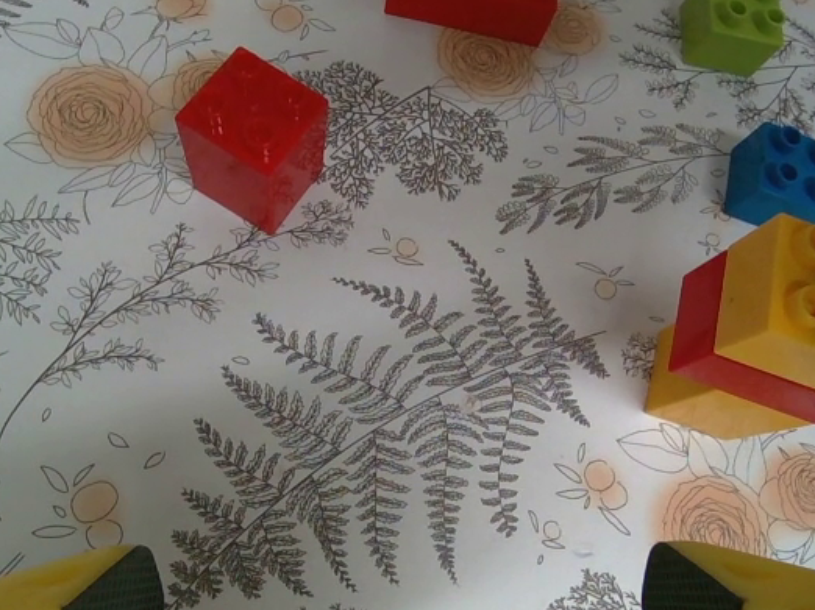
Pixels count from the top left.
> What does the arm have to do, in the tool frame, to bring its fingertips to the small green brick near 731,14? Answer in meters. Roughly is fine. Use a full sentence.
In the gripper frame, the offset from the fingertips to the small green brick near 731,14 is 0.13 meters right, 0.09 meters up and 0.20 meters forward.
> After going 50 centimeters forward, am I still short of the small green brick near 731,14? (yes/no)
no
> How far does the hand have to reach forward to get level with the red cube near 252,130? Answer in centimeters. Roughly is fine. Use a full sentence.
To be level with the red cube near 252,130, the gripper must still advance 11 centimeters.
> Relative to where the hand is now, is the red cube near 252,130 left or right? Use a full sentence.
Horizontally, the red cube near 252,130 is offset from the gripper to the left.
